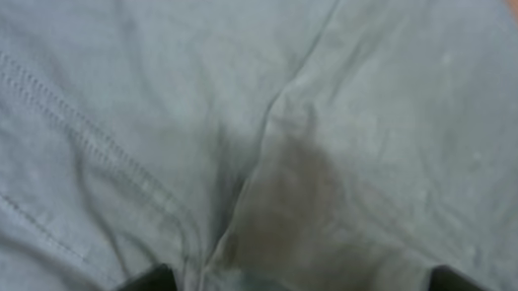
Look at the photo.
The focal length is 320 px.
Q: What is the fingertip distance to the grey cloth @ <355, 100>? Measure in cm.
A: ~10.5 centimetres.
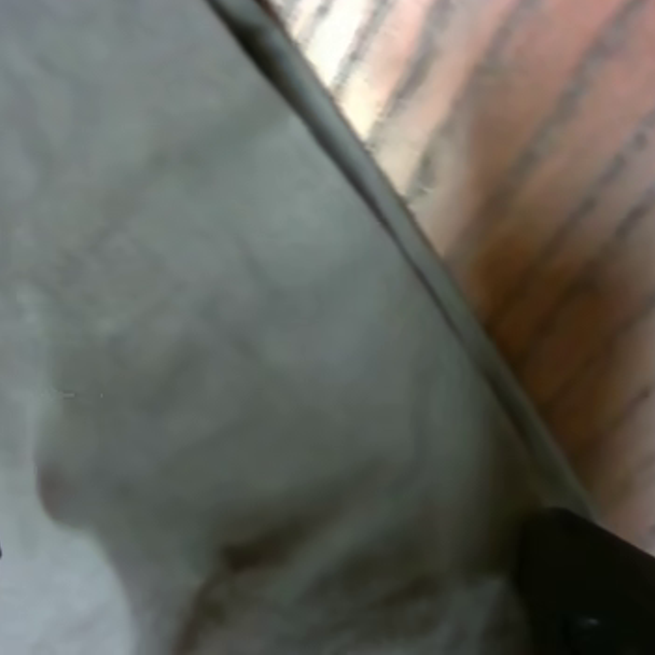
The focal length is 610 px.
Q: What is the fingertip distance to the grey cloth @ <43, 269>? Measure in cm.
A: ~6.3 centimetres.
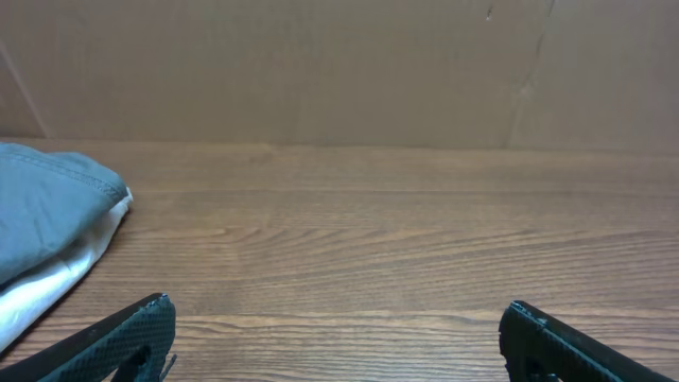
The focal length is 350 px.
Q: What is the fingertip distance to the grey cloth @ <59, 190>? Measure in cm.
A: ~31.8 centimetres.
